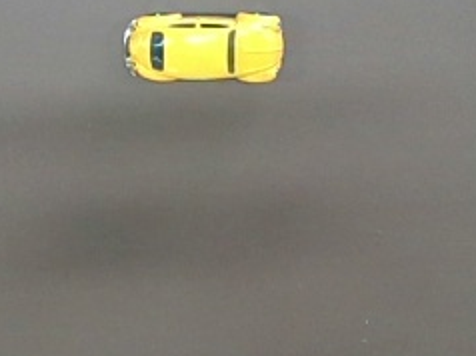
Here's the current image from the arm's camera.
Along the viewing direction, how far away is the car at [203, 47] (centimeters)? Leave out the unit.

51.8

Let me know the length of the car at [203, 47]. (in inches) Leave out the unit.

4.3

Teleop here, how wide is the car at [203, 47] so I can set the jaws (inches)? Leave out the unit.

1.7

